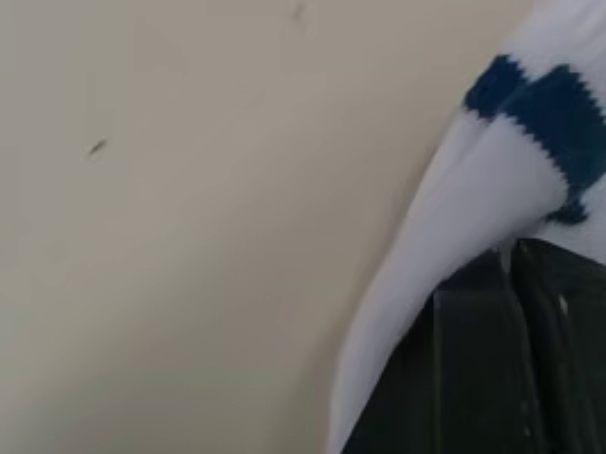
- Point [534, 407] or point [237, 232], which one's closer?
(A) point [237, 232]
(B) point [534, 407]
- (B) point [534, 407]
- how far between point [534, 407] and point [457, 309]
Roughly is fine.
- 1cm.
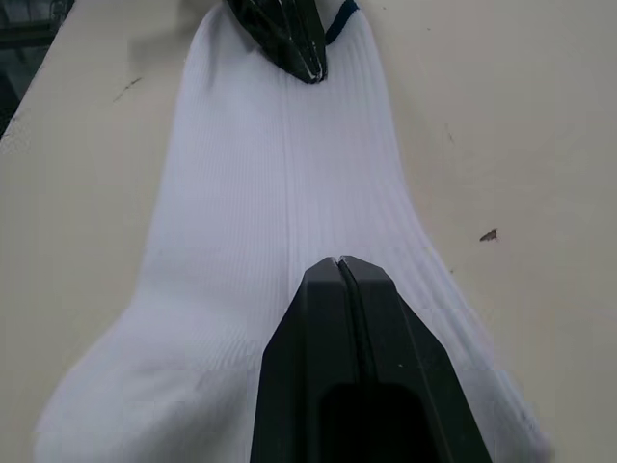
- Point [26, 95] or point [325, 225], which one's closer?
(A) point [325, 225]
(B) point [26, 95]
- (A) point [325, 225]
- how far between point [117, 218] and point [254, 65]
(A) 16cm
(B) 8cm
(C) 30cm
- (B) 8cm
